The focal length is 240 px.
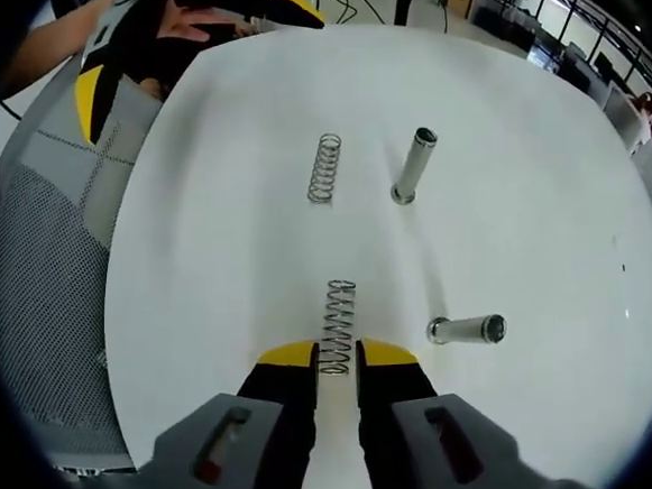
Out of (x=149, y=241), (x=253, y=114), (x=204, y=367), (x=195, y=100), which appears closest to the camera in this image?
(x=204, y=367)

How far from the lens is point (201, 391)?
0.367 feet

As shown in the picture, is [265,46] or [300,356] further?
[265,46]

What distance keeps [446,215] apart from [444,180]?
0.03m

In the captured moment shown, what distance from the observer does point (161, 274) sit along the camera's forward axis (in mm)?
140

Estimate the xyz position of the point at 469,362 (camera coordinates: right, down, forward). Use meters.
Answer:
(0.086, 0.072, 0.111)

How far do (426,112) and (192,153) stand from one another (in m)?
0.22

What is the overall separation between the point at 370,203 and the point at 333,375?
0.350 feet

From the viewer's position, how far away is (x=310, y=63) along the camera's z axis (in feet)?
0.73

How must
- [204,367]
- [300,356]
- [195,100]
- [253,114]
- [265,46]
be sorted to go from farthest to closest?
[265,46] > [195,100] > [253,114] > [204,367] > [300,356]

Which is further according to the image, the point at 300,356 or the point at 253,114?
the point at 253,114

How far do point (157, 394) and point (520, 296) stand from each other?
0.857 ft

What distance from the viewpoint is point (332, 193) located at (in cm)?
15.4

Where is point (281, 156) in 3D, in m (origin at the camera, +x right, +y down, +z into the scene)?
(-0.034, -0.066, 0.169)

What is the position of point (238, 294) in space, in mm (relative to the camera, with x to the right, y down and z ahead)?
(-52, 30, 134)

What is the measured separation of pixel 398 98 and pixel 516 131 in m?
0.14

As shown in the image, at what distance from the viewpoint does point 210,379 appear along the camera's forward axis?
0.377ft

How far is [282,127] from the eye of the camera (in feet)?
0.59

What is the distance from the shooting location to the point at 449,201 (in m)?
0.15

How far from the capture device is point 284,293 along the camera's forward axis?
13.3 centimetres

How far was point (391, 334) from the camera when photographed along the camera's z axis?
12.2 centimetres

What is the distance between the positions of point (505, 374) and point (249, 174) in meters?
0.23

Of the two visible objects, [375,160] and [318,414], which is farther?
[375,160]
